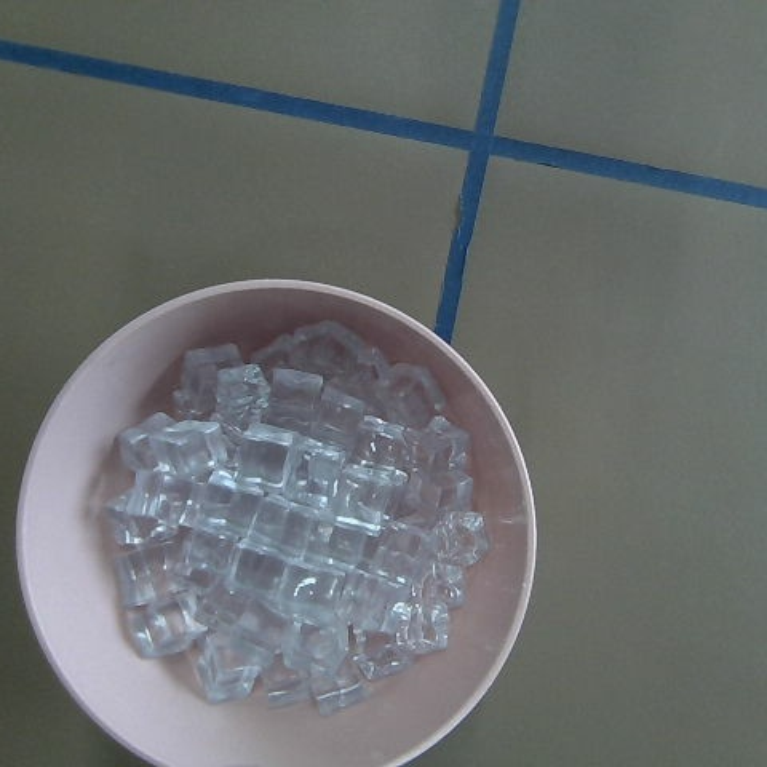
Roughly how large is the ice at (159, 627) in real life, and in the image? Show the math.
Physical size ≈ 2.8 cm
Opposite edges: (132, 637), (192, 617)
Size in the image = sqrt((192 - 132)^2 + (637 - 617)^2) = 63 px
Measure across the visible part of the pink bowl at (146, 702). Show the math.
Physical size ≈ 20.1 cm
Opposite edges: (18, 523), (534, 523)
Size in the image = 534 - 18 = 516 px
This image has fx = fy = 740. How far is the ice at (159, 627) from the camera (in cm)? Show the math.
Depth = focal length * physical size / size in the image = 740 * 2.8 / 63 = 32.9 cm
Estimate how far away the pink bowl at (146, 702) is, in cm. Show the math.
Depth = focal length * physical size / size in the image = 740 * 20.1 / 516 = 28.8 cm
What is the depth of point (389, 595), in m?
0.334
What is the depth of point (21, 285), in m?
0.382
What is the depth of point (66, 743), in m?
0.384
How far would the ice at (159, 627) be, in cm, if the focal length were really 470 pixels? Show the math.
Depth = focal length * physical size / size in the image = 470 * 2.8 / 63 = 20.9 cm
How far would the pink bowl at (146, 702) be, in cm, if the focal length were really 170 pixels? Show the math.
Depth = focal length * physical size / size in the image = 170 * 20.1 / 516 = 6.6 cm
